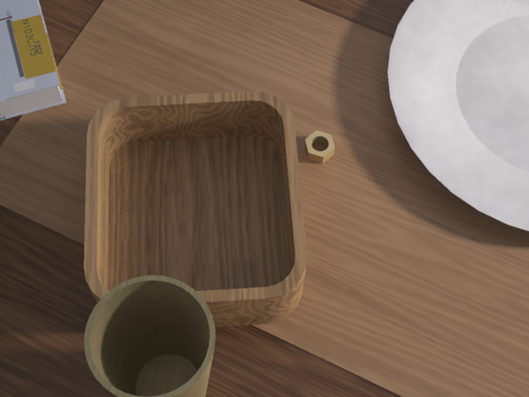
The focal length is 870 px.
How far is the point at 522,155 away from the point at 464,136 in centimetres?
4.3

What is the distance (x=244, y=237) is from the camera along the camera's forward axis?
59.6cm

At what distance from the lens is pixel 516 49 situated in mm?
665

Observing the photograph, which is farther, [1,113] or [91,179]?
[1,113]

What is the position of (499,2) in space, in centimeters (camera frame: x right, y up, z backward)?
(18.3, 15.3, -67.8)

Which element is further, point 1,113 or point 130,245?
point 1,113

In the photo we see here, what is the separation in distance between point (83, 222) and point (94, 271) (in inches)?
3.12

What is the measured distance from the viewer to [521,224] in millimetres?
587

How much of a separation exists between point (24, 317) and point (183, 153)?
0.157m

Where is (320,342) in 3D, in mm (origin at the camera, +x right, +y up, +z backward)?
(36, -94, -568)

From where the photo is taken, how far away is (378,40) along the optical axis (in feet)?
2.204

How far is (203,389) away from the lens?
502 millimetres

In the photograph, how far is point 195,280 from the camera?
0.582 metres

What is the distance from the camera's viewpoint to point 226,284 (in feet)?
1.908

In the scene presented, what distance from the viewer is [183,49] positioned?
666 millimetres

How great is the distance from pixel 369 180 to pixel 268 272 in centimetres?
10.1

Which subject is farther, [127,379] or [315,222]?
[315,222]
